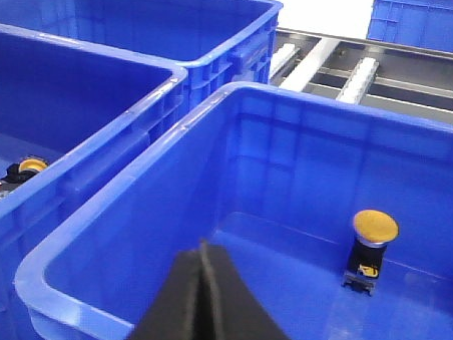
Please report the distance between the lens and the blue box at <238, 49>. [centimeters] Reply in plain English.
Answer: The depth of the blue box at <238, 49> is 62.8 centimeters.
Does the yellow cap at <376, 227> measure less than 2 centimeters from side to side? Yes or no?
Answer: No.
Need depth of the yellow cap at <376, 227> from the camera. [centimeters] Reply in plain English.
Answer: Seen from the camera, the yellow cap at <376, 227> lies at a depth of 44.1 centimeters.
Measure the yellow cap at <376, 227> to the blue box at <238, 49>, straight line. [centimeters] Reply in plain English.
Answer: Taking depth into account, the yellow cap at <376, 227> and the blue box at <238, 49> are 29.1 centimeters apart.
